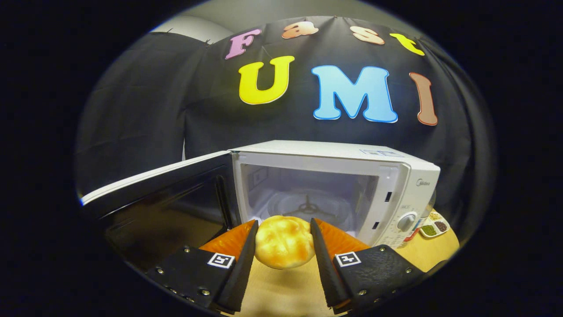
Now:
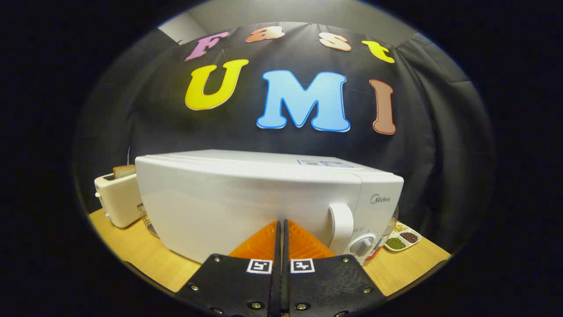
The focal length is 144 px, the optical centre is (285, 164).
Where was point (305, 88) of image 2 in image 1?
[353, 82]
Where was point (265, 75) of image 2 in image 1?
[314, 71]
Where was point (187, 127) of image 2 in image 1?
[245, 120]
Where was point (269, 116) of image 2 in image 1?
[324, 108]
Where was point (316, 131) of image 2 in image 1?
[368, 122]
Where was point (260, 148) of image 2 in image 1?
[319, 138]
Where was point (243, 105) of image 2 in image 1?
[297, 99]
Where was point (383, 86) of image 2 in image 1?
[422, 79]
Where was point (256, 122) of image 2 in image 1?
[313, 114]
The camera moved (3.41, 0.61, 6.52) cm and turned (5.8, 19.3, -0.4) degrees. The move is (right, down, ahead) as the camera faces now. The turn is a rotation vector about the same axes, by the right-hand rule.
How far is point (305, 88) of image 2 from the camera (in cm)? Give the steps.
Same point in image 1: (353, 82)
Lens distortion: too large to triangulate
Estimated depth ≈ 47.4 cm
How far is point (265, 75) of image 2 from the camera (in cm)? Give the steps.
Same point in image 1: (314, 71)
Lens distortion: too large to triangulate
Estimated depth ≈ 48.2 cm
